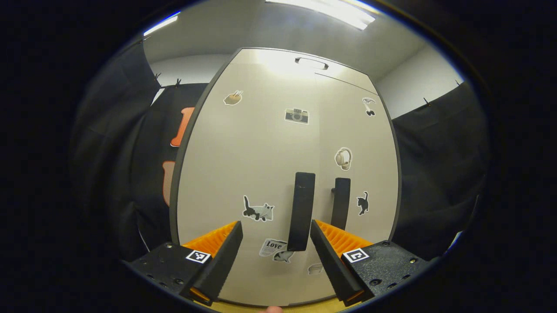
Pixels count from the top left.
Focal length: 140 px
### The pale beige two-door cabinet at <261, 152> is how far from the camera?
24.3 centimeters.

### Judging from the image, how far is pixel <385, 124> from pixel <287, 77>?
32.9 centimeters.

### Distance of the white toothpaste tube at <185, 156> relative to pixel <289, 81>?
Not in frame.

